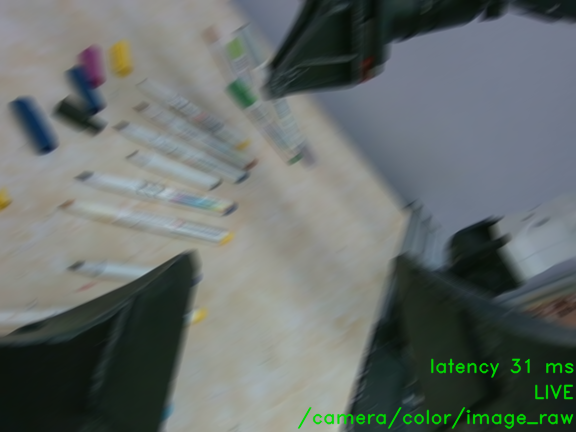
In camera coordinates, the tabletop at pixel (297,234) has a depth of 16.1 inches.
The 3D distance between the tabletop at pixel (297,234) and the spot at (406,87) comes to 16.6 inches.
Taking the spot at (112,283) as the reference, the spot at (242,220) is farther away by 4.8 inches.
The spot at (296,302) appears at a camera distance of 13.7 inches.
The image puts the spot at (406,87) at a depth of 26.1 inches.
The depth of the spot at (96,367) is 3.0 inches.
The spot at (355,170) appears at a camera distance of 24.8 inches.
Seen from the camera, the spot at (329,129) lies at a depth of 25.7 inches.
